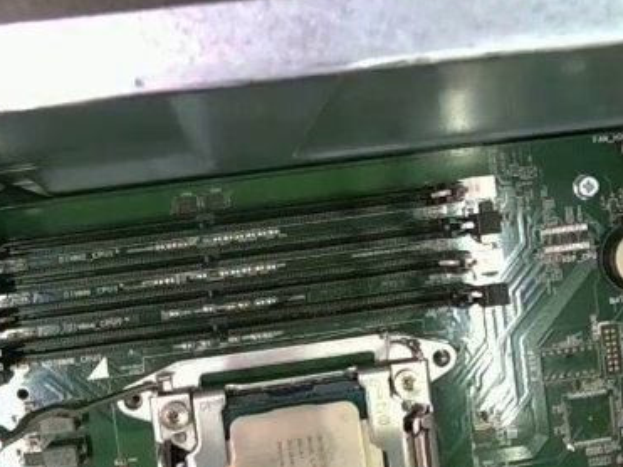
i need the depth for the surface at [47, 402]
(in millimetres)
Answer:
192 millimetres
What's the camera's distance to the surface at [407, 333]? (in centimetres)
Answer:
20.4 centimetres
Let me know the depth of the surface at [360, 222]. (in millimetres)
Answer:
202 millimetres
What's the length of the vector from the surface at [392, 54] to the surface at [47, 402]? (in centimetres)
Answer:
17.4 centimetres
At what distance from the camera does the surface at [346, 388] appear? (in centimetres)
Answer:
19.7 centimetres
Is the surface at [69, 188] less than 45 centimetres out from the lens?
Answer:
yes
